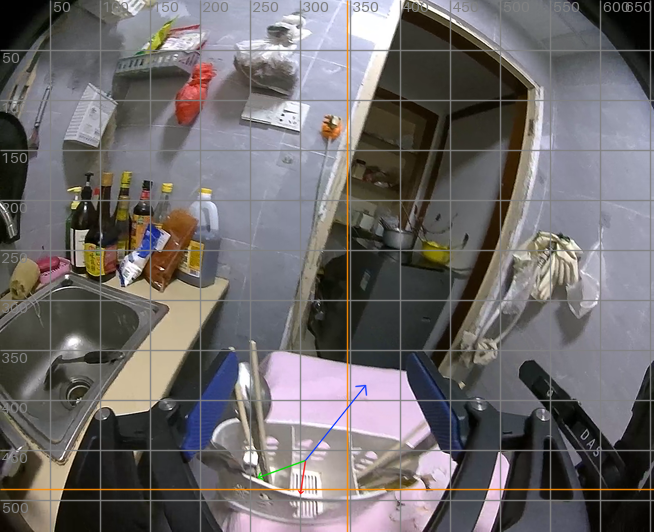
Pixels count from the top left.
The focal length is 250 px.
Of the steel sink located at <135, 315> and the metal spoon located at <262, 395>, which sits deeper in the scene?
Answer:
steel sink
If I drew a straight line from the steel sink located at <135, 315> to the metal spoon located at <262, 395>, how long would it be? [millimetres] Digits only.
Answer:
408
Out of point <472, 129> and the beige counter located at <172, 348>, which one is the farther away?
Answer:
point <472, 129>
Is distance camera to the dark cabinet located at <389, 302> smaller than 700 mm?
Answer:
no
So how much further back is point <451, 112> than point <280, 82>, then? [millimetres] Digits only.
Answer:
1008
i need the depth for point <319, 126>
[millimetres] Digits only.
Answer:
587
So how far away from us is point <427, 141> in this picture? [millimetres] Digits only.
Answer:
1714
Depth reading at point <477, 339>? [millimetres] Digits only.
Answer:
782
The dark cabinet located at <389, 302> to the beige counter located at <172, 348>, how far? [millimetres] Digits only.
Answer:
1033
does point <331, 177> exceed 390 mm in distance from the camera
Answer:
yes
